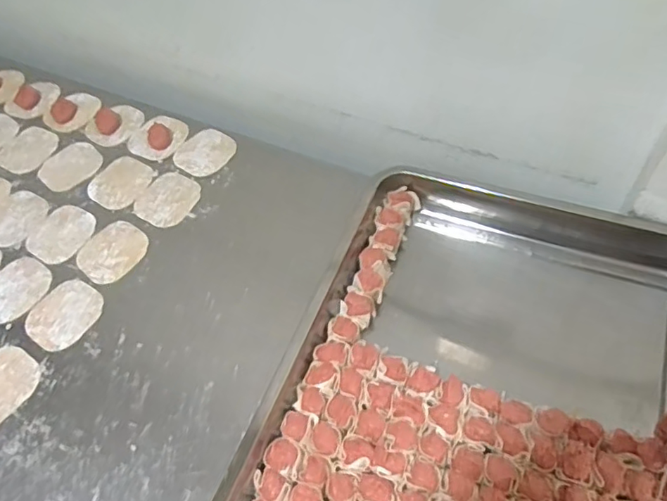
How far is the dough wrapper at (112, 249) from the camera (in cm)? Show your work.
Edge pixels: (86, 276), (139, 228)
True size ≈ 8.7 cm
Size in the image = sqrt((139 - 86)^2 + (276 - 228)^2) = 72 px
Focal length ≈ 550 px
Depth = focal length * true size / size in the image = 550 * 8.7 / 72 = 66.5 cm
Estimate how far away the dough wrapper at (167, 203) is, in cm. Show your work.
Edge pixels: (191, 178), (148, 223)
True size ≈ 8.0 cm
Size in the image = sqrt((191 - 148)^2 + (223 - 178)^2) = 62 px
Depth = focal length * true size / size in the image = 550 * 8.0 / 62 = 71.0 cm
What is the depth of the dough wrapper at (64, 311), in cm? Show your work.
Edge pixels: (92, 286), (36, 343)
True size ≈ 9.1 cm
Size in the image = sqrt((92 - 36)^2 + (343 - 286)^2) = 80 px
Depth = focal length * true size / size in the image = 550 * 9.1 / 80 = 62.6 cm
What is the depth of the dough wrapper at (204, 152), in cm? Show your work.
Edge pixels: (224, 133), (185, 172)
True size ≈ 7.6 cm
Size in the image = sqrt((224 - 185)^2 + (172 - 133)^2) = 55 px
Depth = focal length * true size / size in the image = 550 * 7.6 / 55 = 76.0 cm
